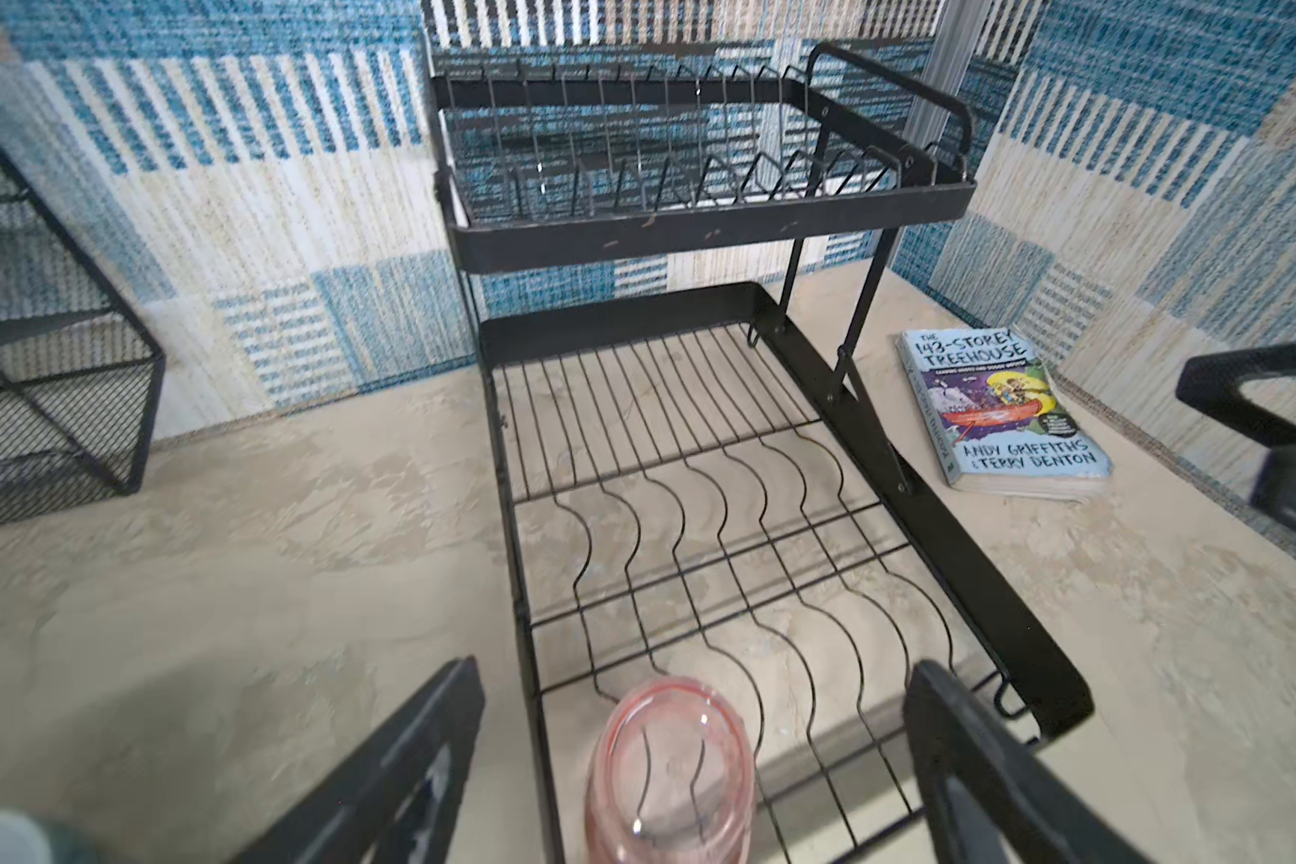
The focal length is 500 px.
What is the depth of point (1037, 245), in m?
0.590
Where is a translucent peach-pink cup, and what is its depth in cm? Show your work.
Pixel: (668, 774)
Edge pixels: (590, 770), (754, 770)
Apparent size = 754 - 590 = 164 px
Physical size ≈ 6.2 cm
Distance = focal length × physical size / apparent size = 500 × 6.2 / 164 = 18.9 cm
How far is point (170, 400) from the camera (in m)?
0.409
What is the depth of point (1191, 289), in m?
0.480
